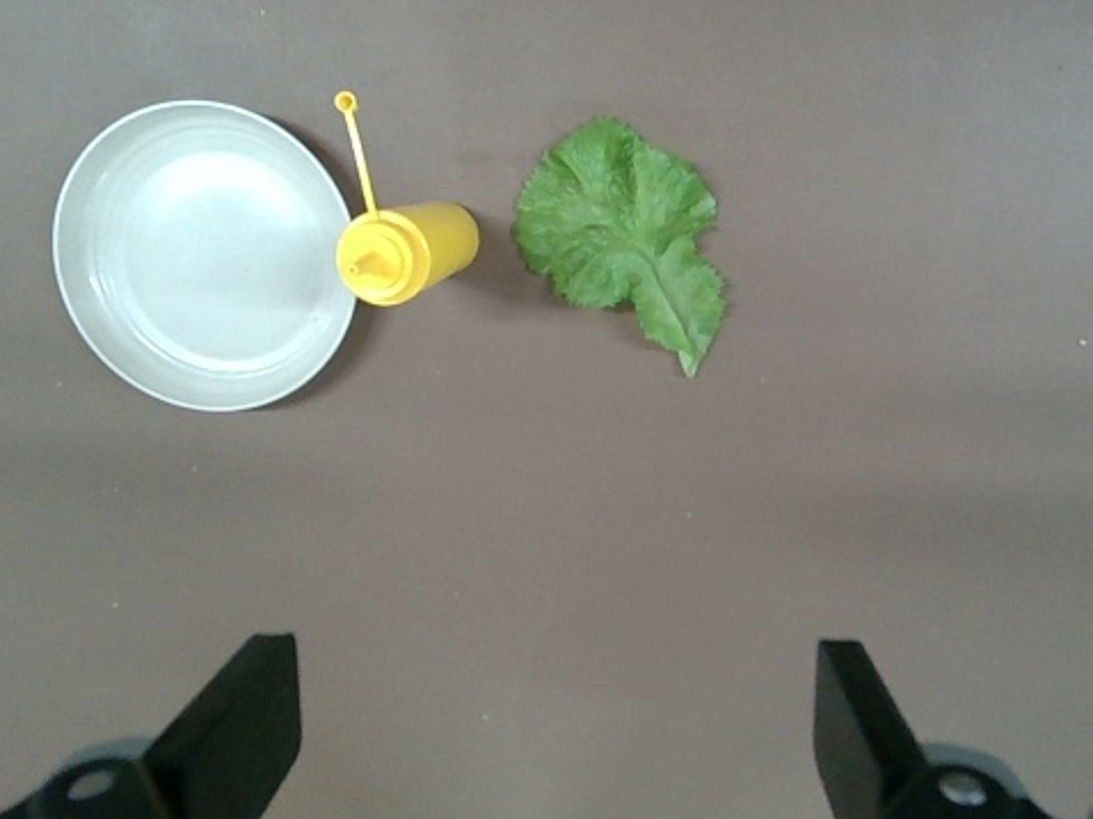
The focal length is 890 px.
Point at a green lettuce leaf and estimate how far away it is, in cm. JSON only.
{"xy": [623, 232], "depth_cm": 56.1}
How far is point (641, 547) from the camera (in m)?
0.612
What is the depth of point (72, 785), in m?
0.104
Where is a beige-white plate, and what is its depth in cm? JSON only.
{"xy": [206, 252], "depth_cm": 58.0}
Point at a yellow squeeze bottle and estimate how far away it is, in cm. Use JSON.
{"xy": [408, 250], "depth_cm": 42.8}
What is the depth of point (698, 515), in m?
0.606
